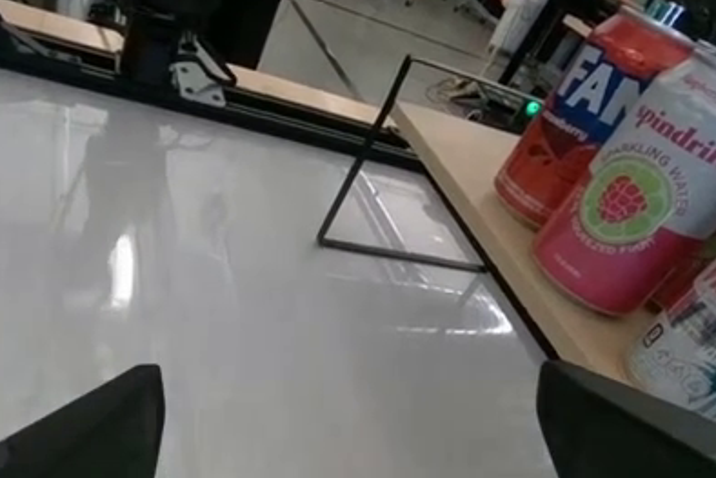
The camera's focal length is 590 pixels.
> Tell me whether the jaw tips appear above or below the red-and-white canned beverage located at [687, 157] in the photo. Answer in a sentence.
In the photo, the jaw tips are below the red-and-white canned beverage located at [687, 157].
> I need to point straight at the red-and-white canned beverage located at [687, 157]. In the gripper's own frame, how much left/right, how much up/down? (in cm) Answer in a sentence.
The sideways and vertical offset from the gripper's axis to the red-and-white canned beverage located at [687, 157] is 15.9 cm right and 2.4 cm up.
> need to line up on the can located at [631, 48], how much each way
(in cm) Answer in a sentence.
Lining the jaws up with the can located at [631, 48] requires a translation of 15.9 cm right and 7.0 cm up.
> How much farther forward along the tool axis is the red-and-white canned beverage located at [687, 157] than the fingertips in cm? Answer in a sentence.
To be level with the red-and-white canned beverage located at [687, 157], the gripper must still advance 16.7 cm.
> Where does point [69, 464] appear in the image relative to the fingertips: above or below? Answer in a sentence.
In the image, point [69, 464] is below the fingertips.
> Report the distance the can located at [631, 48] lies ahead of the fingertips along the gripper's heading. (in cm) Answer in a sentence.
Projected onto the approach axis, the distance from the fingertips to the can located at [631, 48] comes to 23.3 cm.
